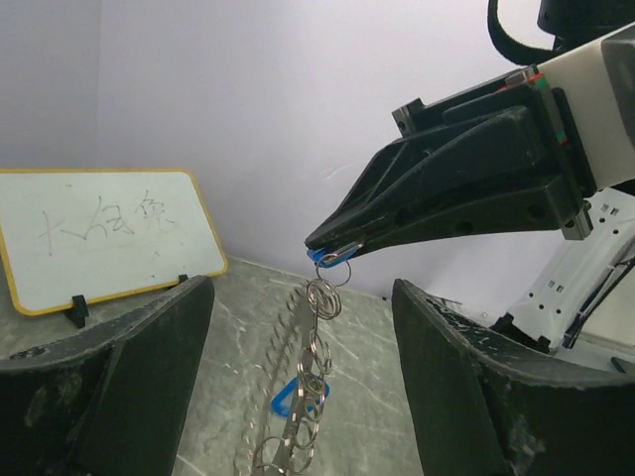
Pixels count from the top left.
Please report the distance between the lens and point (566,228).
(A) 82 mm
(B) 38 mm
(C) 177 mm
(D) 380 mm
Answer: (C) 177 mm
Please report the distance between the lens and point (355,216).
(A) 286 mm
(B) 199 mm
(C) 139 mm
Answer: (B) 199 mm
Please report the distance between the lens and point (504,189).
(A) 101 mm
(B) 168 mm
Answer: (B) 168 mm
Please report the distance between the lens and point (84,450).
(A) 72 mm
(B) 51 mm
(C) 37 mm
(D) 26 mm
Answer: (A) 72 mm
